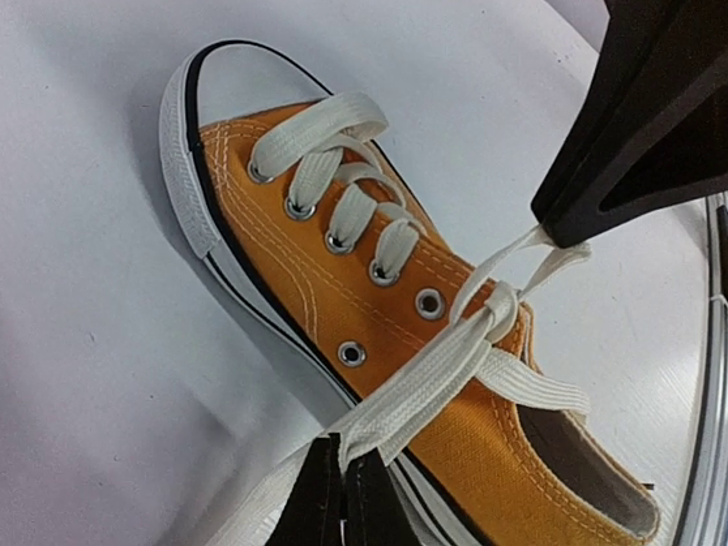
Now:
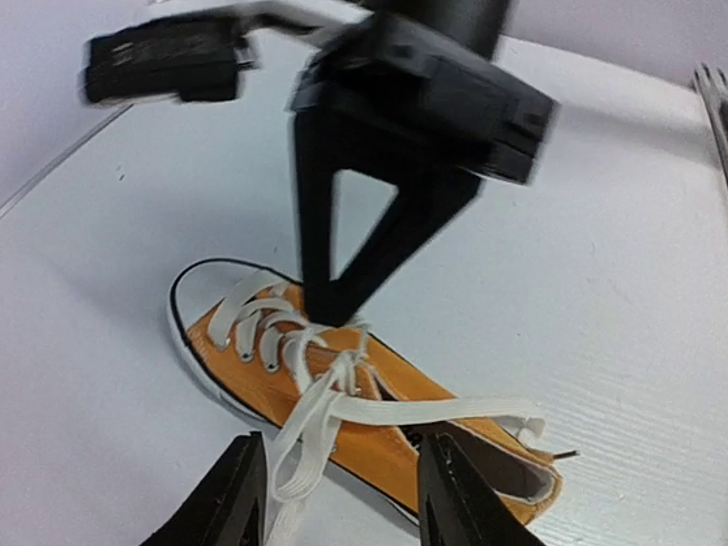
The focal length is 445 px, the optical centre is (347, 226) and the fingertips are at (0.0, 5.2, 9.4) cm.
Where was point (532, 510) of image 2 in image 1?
[639, 544]
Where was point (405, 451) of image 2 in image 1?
[514, 441]
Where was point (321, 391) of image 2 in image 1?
[474, 338]
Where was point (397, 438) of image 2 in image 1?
[511, 420]
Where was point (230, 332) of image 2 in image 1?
[293, 164]
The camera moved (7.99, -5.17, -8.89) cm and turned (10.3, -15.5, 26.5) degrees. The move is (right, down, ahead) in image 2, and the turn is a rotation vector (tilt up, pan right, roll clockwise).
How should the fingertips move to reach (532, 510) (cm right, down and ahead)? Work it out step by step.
In image 1: (639, 544)
Lens distortion: too large to triangulate
Depth ≈ 13.9 cm
Right of the camera ≈ 7.2 cm
Down from the camera ≈ 11.1 cm
From the fingertips = (right, down, depth) - fingertips = (7.2, 11.1, 13.9) - (0.0, 5.2, 9.4) = (7.2, 5.9, 4.5) cm
Between the fingers? no
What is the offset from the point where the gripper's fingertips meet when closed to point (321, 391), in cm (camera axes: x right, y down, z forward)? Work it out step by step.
In image 1: (474, 338)
Lens distortion: small
With the camera's turn undone = (474, 338) rotated by (-10.3, 15.5, -26.5) degrees = (694, 333)
Disparity in x = 694 - 321 = 373 px
Pixels from centre = 694 - 347 = 347 px
Depth = (focal length · move right - pixels from centre · move ahead) / disparity = (445 · 7.99 - 347 · (-8.89)) / 373 = (3555.55 - (-3084.83)) / 373 = 6640.38 / 373 = 17.8 cm
Right of the camera ≈ -1.1 cm
Down from the camera ≈ 6.9 cm
From the fingertips = (right, down, depth) - fingertips = (-1.1, 6.9, 17.8) - (0.0, 5.2, 9.4) = (-1.1, 1.7, 8.4) cm
Between the fingers? no
